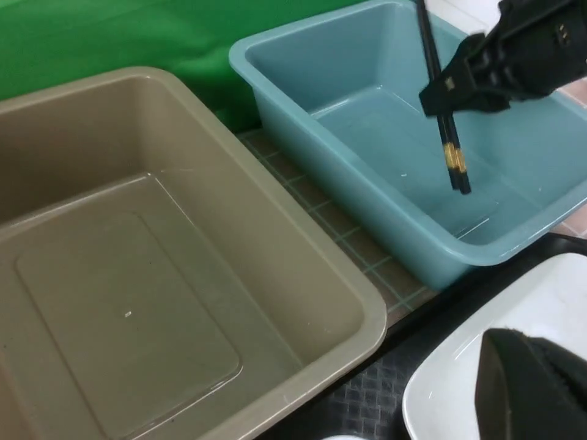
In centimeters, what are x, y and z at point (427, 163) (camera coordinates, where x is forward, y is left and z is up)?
(53.9, -13.1, 5.6)

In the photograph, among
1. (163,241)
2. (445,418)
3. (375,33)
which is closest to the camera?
(445,418)

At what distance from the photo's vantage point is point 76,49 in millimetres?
408

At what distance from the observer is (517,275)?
17.48 inches

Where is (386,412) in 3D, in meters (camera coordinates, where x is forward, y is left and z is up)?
(0.360, -0.061, -0.126)

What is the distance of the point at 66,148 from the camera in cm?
42.9

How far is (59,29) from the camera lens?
0.391m

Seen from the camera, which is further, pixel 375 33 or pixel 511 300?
pixel 375 33

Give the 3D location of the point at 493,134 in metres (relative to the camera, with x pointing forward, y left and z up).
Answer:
(0.528, -0.193, 0.082)

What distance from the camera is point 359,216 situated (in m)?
0.451

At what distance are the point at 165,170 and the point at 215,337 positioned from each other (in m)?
0.155

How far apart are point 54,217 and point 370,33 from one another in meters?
0.348

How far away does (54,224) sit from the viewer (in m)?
0.438

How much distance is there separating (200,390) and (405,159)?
0.990 ft

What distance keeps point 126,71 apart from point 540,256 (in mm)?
366

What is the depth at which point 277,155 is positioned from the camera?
1.720 ft

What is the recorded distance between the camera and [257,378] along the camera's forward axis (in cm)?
36.8

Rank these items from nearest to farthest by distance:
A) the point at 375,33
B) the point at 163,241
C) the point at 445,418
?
the point at 445,418
the point at 163,241
the point at 375,33

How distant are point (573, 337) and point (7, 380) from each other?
15.52 inches

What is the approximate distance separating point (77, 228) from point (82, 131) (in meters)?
0.075

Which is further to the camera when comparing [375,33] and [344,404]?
[375,33]

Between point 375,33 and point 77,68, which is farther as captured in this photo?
point 375,33

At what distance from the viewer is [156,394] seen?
355 millimetres
